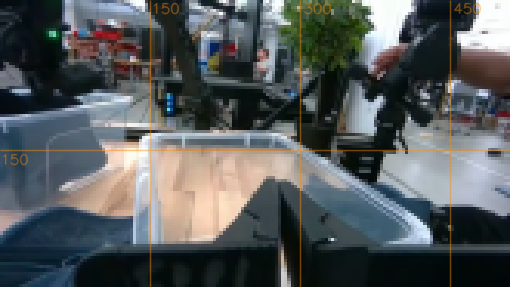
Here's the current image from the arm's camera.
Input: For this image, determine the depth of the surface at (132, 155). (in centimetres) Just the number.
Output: 63.9
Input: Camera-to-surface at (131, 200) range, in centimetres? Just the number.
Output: 47.0
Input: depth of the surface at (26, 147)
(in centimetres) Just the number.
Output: 38.0
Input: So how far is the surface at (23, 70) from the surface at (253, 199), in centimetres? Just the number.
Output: 47.3
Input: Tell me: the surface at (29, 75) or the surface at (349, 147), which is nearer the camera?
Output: surface at (29, 75)
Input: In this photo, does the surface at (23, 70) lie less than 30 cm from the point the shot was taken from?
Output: no
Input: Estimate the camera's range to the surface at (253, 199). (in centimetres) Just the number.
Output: 8.4
